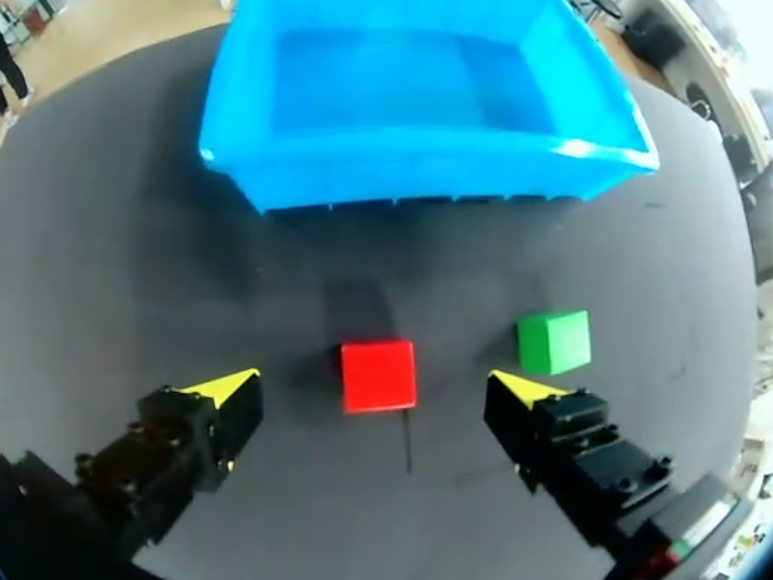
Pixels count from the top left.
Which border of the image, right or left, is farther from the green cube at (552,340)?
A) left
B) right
A)
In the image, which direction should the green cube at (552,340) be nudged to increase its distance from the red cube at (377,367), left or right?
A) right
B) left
A)
